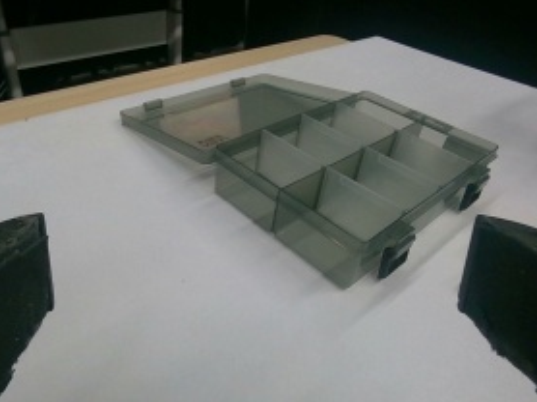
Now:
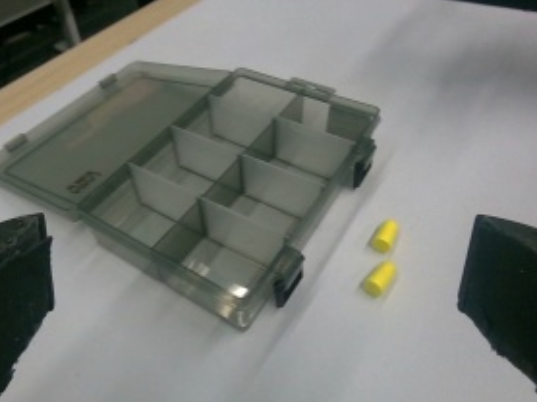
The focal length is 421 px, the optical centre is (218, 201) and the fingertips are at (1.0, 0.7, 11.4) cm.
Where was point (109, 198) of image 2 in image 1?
[240, 154]
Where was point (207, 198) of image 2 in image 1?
[333, 168]
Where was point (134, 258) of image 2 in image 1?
[251, 205]
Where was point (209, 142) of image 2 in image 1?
[335, 132]
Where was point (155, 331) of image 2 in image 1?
[259, 268]
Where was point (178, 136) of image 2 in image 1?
[306, 123]
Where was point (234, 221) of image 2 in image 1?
[352, 195]
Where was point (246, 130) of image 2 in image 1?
[369, 133]
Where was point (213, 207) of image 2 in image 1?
[336, 177]
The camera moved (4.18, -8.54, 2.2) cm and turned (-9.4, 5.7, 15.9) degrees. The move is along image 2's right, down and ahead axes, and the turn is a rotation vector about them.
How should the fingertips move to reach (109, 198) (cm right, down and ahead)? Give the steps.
In image 1: (240, 154)
Lens distortion: small
Without the rotation = (240, 154) rotated by (9.4, -5.7, -15.9) degrees = (175, 84)
Shift in y = 84 - 198 = -114 px
Pixels from centre = 84 - 201 = -117 px
Depth = (focal length * move down - pixels from centre * move ahead) / shift = (421 * (-8.54) - (-117) * 2.2) / (-114) = (-3595.34 - (-257.4)) / (-114) = -3337.94 / (-114) = 29.3 cm
Right of the camera = (x - centre x) * depth / focal length = (109 - 218) * 29.3 / 421 = -7.6 cm
Down from the camera = (y - centre y) * depth / focal length = (198 - 201) * 29.3 / 421 = -0.2 cm
Offset = (right, down, depth) - fingertips = (-7.6, -0.2, 29.3) - (1.0, 0.7, 11.4) = (-8.6, -0.9, 17.9) cm
Between the fingers? no
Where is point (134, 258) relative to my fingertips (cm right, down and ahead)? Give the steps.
In image 1: (251, 205)
Lens distortion: small
Without the rotation = (251, 205) rotated by (9.4, -5.7, -15.9) degrees = (200, 133)
Shift in y = 133 - 258 = -125 px
Pixels from centre = 133 - 201 = -68 px
Depth = (focal length * move down - pixels from centre * move ahead) / shift = (421 * (-8.54) - (-68) * 2.2) / (-125) = (-3595.34 - (-149.6)) / (-125) = -3445.74 / (-125) = 27.6 cm
Right of the camera = (x - centre x) * depth / focal length = (134 - 218) * 27.6 / 421 = -5.5 cm
Down from the camera = (y - centre y) * depth / focal length = (258 - 201) * 27.6 / 421 = 3.7 cm
Offset = (right, down, depth) - fingertips = (-5.5, 3.7, 27.6) - (1.0, 0.7, 11.4) = (-6.5, 3.0, 16.2) cm
Between the fingers? no
